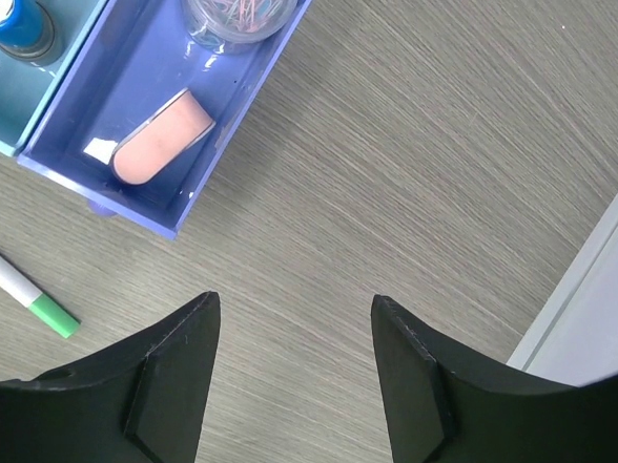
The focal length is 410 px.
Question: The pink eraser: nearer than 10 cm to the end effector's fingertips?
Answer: No.

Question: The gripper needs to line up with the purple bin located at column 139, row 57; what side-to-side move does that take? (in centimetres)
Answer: Left 10 cm.

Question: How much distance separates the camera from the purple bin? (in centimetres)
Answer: Approx. 25 cm.

